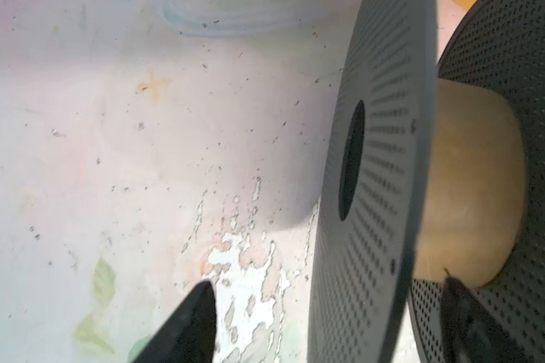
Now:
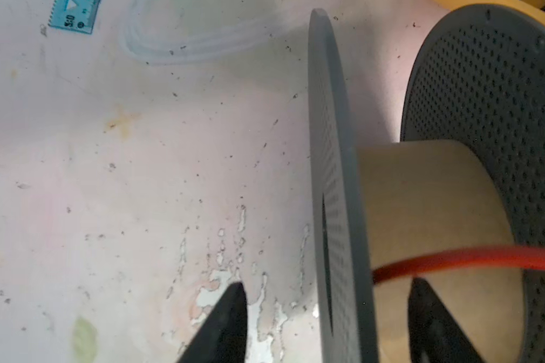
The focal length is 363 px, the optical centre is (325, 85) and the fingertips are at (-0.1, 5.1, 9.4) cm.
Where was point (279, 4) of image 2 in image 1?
out of view
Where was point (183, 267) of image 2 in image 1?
[198, 227]
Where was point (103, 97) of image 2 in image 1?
[138, 61]
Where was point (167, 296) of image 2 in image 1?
[181, 251]
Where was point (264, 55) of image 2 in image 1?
[291, 39]
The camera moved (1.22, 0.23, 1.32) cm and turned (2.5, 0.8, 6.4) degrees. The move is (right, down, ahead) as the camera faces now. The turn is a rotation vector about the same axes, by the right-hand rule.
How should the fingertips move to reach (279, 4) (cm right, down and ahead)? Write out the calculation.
Same point in image 1: out of view, so can't triangulate
Depth ≈ 27.7 cm
Right of the camera ≈ -3.5 cm
Down from the camera ≈ -5.8 cm
Offset = (right, down, depth) − fingertips = (-3.5, -5.8, 27.7) − (-0.1, 5.1, 9.4) = (-3.4, -10.9, 18.3) cm
Between the fingers? no
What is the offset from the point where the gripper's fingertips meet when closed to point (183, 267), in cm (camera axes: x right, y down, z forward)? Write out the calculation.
Same point in image 1: (198, 227)
Lens distortion: small
Corrected for the turn = (198, 227) rotated by (-2.5, -0.8, -6.4) degrees = (208, 260)
Parallax in x = 208 − 183 = 25 px
Pixels from centre = 208 − 325 = -117 px
Depth = (focal length × move right − pixels from centre × move ahead) ÷ parallax = (363 × 1.22 − (-117) × 1.32) ÷ 25 = (442.86 − (-154.44)) ÷ 25 = 597.3 ÷ 25 = 23.9 cm
Right of the camera ≈ -9.3 cm
Down from the camera ≈ 11.1 cm
Offset = (right, down, depth) − fingertips = (-9.3, 11.1, 23.9) − (-0.1, 5.1, 9.4) = (-9.2, 6.0, 14.5) cm
Between the fingers? no
